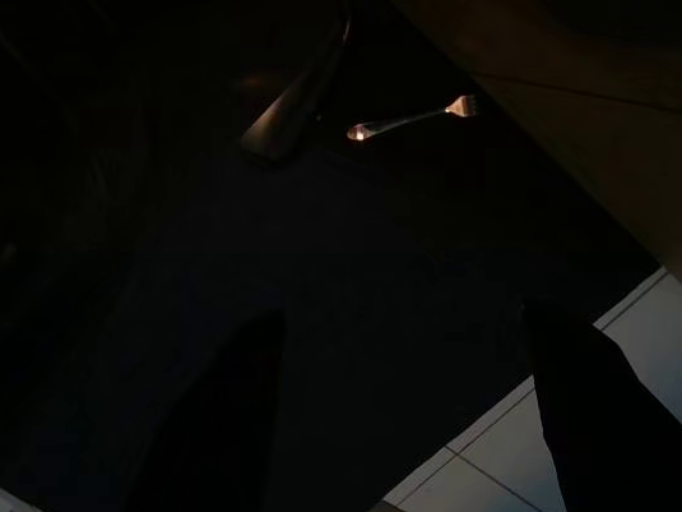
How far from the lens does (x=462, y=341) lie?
689 mm

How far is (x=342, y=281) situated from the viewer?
65.6 centimetres

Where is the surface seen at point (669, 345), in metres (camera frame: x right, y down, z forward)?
(0.442, 0.120, 0.679)

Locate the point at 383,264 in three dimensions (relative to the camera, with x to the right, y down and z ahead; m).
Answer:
(0.053, 0.011, 0.647)

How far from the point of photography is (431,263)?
645mm

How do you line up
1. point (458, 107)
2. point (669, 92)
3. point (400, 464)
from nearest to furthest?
point (669, 92)
point (458, 107)
point (400, 464)

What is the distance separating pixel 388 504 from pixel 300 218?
0.486m

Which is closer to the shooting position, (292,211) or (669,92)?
(669,92)

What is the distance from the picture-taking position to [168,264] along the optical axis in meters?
0.651

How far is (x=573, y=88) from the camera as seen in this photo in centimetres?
27.0

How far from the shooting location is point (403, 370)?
70.9 cm

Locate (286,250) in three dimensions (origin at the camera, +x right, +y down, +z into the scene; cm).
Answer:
(-6.7, -0.6, 64.2)

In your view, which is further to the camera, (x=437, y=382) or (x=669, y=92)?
(x=437, y=382)

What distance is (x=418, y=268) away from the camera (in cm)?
64.8

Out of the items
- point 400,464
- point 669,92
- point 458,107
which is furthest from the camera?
point 400,464

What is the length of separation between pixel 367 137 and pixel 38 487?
69.9cm

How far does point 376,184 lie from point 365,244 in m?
0.077

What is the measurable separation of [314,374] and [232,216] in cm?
24.4

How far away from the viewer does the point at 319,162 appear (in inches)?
23.63

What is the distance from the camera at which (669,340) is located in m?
0.676

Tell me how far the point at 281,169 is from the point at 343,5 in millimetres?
189

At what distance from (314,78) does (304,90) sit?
17 mm
